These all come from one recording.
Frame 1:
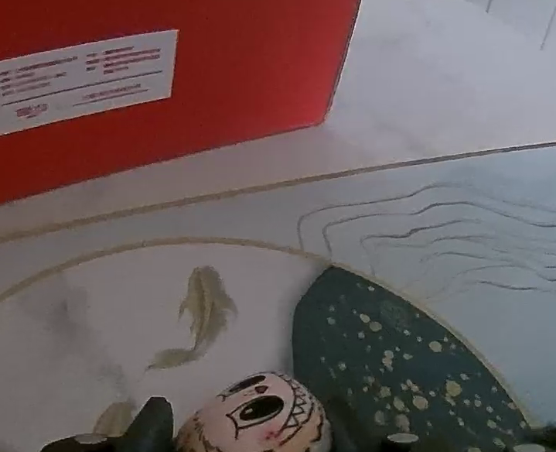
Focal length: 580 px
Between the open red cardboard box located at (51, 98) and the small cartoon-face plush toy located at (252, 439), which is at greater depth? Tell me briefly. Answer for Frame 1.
The open red cardboard box is the more distant one.
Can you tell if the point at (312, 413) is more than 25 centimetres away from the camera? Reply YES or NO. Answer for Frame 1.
NO
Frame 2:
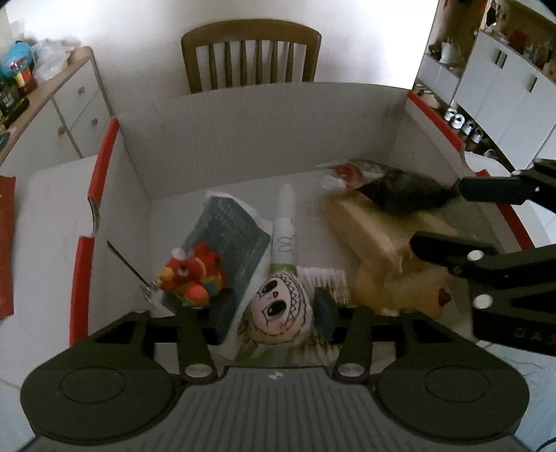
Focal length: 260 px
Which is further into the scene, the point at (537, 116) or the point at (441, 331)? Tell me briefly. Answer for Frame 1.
That would be the point at (537, 116).
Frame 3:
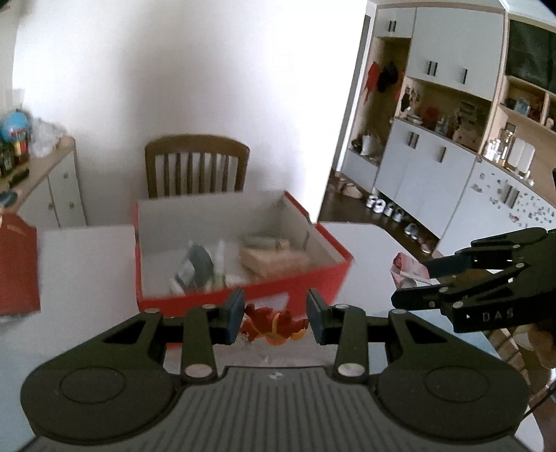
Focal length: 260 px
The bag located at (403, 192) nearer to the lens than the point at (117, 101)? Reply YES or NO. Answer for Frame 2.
YES
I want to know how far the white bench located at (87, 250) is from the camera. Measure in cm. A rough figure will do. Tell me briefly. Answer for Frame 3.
41 centimetres from the camera.
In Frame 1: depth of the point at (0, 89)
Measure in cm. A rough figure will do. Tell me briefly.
It's roughly 20 centimetres from the lens.
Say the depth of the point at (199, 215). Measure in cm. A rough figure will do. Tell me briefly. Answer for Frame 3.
Somewhere near 44 centimetres.
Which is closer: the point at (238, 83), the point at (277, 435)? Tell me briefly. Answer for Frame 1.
The point at (277, 435) sits closer.
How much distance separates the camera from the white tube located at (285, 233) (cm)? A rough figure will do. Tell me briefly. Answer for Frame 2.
I'd say 19 centimetres.
